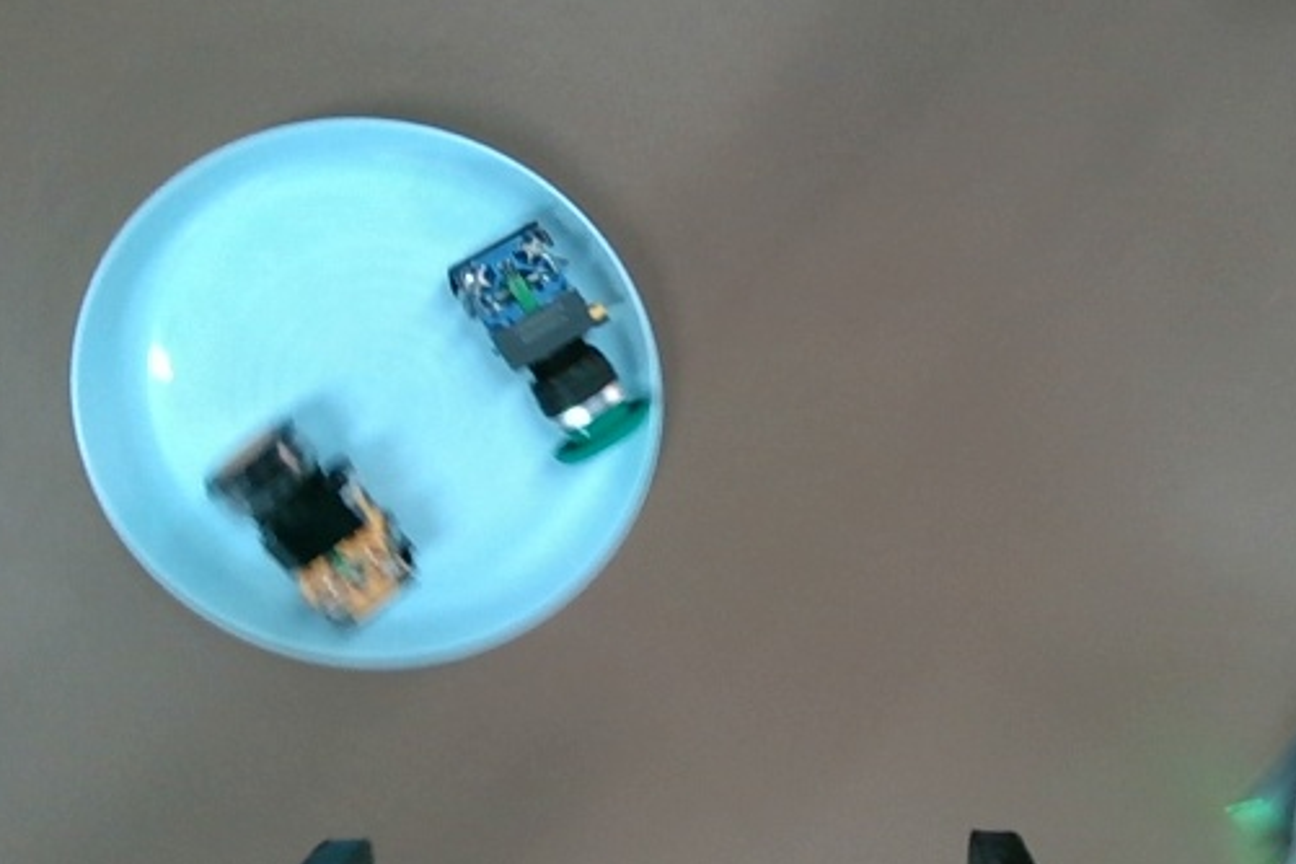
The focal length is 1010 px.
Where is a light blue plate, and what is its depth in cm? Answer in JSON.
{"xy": [270, 291], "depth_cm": 32.8}
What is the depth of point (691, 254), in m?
0.367
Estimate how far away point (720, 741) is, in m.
0.428
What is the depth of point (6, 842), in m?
0.352
